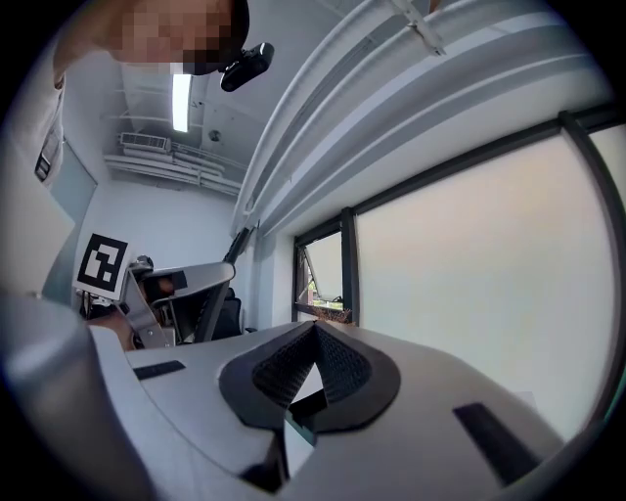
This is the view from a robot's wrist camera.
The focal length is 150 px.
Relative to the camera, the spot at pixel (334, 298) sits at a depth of 1.501 m.
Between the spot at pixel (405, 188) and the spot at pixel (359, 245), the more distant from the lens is the spot at pixel (359, 245).
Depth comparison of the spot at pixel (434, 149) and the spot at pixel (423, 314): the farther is the spot at pixel (423, 314).
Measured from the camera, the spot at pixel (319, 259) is 1.727 m away.
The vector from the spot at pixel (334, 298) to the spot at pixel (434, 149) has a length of 1.462 m.
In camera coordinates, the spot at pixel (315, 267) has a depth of 1.787 m.
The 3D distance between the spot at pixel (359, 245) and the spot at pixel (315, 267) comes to 0.763 m.
